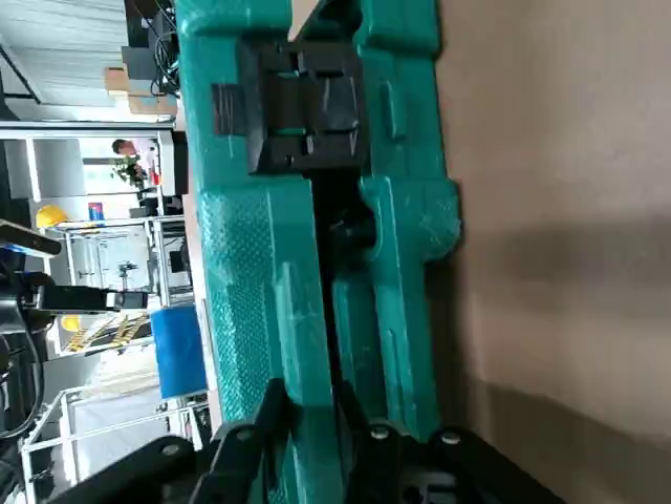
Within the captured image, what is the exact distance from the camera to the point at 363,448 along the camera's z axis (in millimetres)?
100

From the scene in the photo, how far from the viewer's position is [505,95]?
142 mm

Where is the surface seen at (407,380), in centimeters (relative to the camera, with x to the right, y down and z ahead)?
(2.5, 4.6, 14.7)

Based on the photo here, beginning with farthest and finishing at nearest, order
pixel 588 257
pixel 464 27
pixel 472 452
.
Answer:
1. pixel 464 27
2. pixel 588 257
3. pixel 472 452

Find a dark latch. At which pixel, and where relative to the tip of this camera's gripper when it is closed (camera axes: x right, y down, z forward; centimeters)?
[303, 104], offset (-0.3, -10.5, -1.9)

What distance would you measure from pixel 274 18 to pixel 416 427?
153 mm

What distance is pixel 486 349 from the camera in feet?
0.53

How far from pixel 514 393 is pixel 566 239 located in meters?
0.06

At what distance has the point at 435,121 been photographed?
0.17 m

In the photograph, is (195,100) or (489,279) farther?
(489,279)

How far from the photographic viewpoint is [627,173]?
0.11 metres

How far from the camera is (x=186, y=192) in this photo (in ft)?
3.75

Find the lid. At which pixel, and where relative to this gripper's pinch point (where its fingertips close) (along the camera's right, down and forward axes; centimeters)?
[263,264], offset (-1.6, -5.1, -2.0)

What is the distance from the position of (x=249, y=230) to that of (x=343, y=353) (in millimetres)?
60

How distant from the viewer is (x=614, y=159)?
0.367 feet

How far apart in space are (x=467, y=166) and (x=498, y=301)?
55 mm

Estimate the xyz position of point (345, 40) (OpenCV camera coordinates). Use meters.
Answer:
(0.004, -0.088, 0.166)

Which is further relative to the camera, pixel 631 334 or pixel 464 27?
pixel 464 27

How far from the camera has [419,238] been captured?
0.15 m
